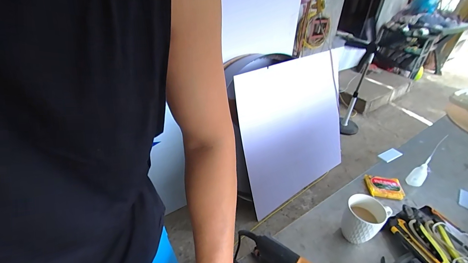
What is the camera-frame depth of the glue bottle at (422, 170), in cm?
73.4
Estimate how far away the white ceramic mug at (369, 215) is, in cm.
59.8
